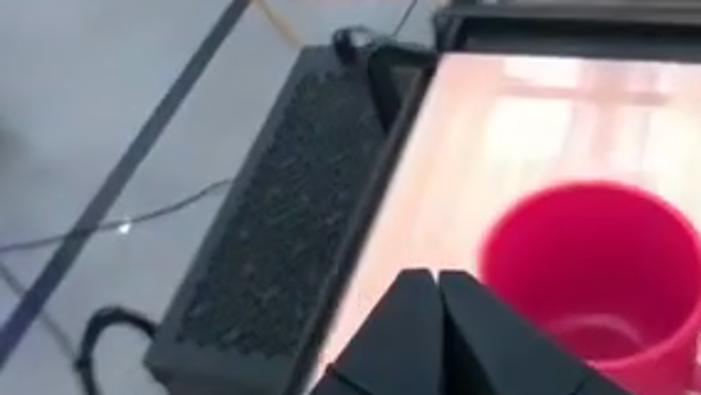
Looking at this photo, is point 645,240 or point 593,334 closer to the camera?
point 645,240

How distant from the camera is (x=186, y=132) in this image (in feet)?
7.00

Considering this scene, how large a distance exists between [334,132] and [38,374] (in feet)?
3.20

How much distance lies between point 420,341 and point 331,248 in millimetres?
944

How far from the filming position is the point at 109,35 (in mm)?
2551

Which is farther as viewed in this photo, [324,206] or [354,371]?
[324,206]

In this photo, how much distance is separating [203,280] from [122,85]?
1459mm

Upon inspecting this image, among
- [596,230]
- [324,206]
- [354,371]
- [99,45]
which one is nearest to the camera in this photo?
[354,371]

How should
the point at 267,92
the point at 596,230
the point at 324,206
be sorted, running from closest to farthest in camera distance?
the point at 596,230
the point at 324,206
the point at 267,92

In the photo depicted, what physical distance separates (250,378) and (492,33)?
0.47 m

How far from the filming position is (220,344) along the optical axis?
3.186ft

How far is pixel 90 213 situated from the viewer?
2.02 meters

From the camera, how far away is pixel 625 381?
0.886ft

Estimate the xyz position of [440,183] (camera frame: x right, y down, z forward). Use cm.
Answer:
(5.3, -0.8, 47.1)

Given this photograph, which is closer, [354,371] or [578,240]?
[354,371]

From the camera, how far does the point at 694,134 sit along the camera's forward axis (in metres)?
0.45

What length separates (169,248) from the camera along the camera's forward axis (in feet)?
6.13

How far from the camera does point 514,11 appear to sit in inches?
29.55

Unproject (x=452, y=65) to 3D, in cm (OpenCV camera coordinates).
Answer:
(6.9, -9.0, 53.9)

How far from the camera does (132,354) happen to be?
1.56 m

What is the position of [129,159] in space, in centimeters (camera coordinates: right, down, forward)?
(-58.3, -10.2, 211.8)

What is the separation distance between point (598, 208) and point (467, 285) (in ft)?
0.82

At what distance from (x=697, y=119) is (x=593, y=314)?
0.16 meters
